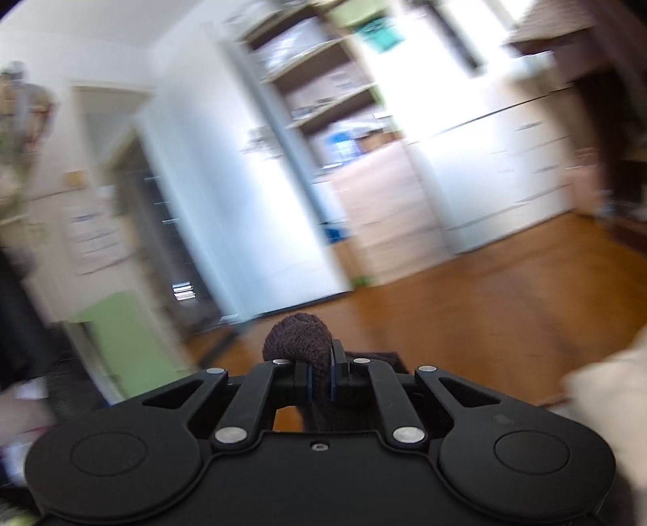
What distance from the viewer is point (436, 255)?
1.44 metres

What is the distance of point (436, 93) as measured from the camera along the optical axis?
3.851 feet

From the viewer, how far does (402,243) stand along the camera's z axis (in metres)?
1.49

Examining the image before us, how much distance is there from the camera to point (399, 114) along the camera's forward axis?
1290 millimetres

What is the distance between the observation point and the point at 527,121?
1.02 metres

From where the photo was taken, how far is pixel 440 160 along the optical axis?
1.28 meters

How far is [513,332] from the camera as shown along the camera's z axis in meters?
0.64

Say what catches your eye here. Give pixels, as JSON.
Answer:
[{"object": "cream garment", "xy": [606, 384]}]

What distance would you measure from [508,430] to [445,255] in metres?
1.50

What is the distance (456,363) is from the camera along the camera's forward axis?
0.67m

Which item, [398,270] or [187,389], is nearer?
[187,389]

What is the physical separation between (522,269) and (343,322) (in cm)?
75.7

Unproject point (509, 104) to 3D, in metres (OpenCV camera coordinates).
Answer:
(0.912, -0.844, 1.036)

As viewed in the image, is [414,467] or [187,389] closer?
[414,467]

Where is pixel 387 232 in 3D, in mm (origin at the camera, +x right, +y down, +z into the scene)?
(357, -250, 1500)

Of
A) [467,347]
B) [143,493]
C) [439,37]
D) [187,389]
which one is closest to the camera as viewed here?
[143,493]

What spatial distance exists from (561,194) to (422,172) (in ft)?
2.39

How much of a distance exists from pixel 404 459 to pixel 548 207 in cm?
157.5
